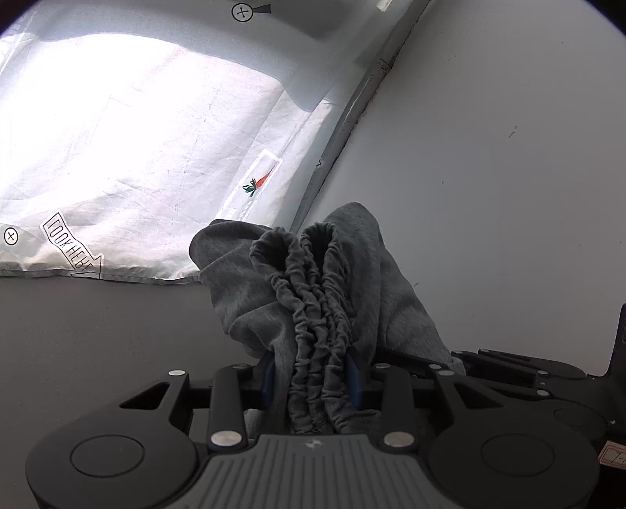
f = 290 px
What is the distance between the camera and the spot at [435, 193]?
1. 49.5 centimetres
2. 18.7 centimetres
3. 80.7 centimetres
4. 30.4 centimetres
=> 4
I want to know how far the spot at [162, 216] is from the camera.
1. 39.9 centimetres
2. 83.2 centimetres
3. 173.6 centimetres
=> 1
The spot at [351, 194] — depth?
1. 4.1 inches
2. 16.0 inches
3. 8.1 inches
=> 2
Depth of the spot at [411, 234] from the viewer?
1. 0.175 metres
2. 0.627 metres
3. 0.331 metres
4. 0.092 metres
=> 3
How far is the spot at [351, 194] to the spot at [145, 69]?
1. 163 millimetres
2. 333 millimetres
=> 2
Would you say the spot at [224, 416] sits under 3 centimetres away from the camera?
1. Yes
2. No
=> 2
